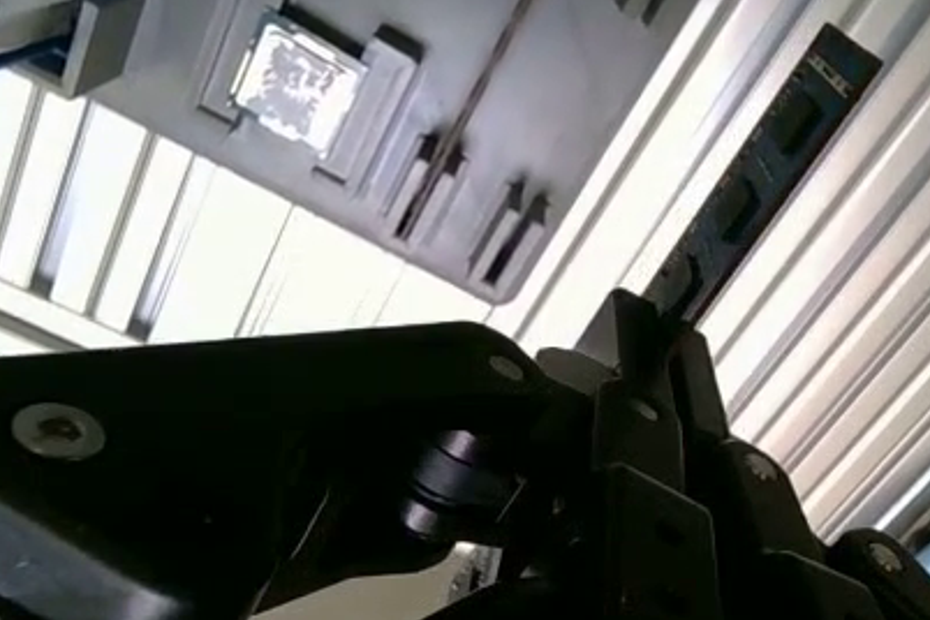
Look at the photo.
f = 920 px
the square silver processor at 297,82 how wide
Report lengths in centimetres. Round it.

Best guess: 4 cm.

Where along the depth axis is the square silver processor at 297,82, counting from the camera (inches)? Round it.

That's 12 in.

